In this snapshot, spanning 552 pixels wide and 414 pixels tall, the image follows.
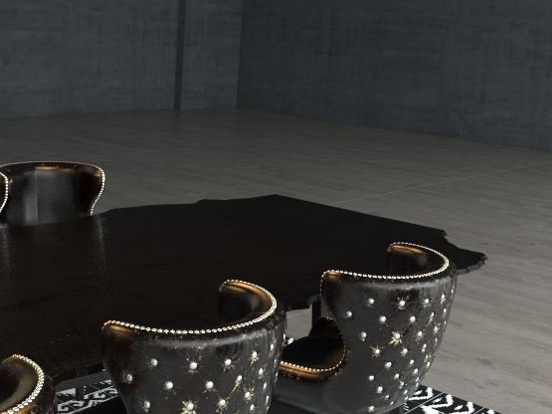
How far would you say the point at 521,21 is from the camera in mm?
14247

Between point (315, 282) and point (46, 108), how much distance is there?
1226cm

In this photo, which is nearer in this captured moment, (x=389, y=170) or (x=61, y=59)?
(x=389, y=170)

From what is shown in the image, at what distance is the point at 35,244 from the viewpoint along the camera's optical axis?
3.06 meters

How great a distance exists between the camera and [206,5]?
1688 centimetres

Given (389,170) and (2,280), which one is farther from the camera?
(389,170)

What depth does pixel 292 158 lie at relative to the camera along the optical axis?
11661 mm

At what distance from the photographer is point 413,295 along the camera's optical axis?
93.6 inches

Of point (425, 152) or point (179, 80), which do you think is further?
point (179, 80)

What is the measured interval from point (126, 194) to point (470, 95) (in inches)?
318

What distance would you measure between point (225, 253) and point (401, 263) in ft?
2.27

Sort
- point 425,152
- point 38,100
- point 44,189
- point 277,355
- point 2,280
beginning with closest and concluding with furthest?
point 277,355, point 2,280, point 44,189, point 425,152, point 38,100

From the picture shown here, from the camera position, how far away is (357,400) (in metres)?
2.45

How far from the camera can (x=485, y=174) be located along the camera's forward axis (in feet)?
37.7

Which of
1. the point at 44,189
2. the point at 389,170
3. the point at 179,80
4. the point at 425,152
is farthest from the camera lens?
the point at 179,80

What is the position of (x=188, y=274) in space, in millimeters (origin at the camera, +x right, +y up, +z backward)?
(-284, -217, -2859)

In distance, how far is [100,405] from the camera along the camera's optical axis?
2277 mm

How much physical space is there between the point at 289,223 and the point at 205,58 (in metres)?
13.8

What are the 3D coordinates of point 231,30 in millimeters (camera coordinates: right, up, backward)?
(-896, 3548, -17576)

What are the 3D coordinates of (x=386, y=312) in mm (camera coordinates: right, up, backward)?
(287, -276, -2369)

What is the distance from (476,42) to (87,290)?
42.9 feet

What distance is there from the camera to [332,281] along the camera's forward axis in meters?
2.39

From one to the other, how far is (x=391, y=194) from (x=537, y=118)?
5.62 meters
